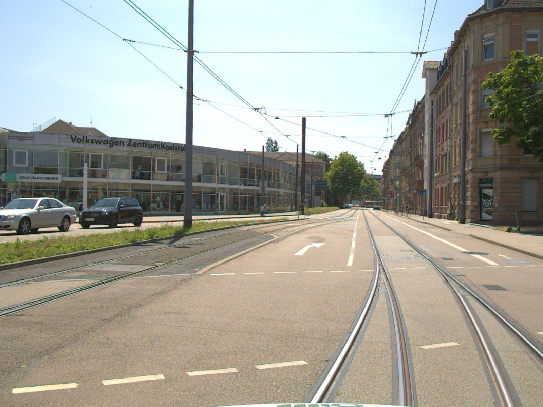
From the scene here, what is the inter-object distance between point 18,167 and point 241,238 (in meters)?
35.8

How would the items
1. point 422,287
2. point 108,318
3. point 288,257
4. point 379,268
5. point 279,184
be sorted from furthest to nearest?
point 279,184 > point 288,257 > point 379,268 > point 422,287 > point 108,318

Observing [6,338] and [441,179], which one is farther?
[441,179]

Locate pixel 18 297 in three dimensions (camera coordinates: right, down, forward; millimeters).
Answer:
(-3837, 1368, 8477)

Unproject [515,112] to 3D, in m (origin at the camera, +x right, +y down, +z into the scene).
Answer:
(14.01, -4.99, 30.99)

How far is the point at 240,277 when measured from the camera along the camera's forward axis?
11144 mm

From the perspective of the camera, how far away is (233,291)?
947 centimetres

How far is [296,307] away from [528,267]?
960 centimetres

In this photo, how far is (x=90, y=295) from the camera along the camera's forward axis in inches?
348

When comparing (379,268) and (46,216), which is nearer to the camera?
(379,268)

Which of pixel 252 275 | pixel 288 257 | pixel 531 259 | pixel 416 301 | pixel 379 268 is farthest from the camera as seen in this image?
pixel 531 259

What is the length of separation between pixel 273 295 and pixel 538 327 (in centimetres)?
406

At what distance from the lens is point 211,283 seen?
10.3m

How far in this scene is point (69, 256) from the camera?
1365 centimetres

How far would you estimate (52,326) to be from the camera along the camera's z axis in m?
6.65

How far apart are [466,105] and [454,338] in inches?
1662

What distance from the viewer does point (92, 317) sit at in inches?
280

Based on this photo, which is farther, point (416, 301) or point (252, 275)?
point (252, 275)

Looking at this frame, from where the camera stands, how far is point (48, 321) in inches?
267

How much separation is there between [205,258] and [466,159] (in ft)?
114

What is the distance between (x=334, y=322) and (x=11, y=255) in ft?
30.5

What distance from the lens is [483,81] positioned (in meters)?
41.7

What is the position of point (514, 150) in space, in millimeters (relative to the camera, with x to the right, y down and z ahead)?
(18115, -3751, 40208)
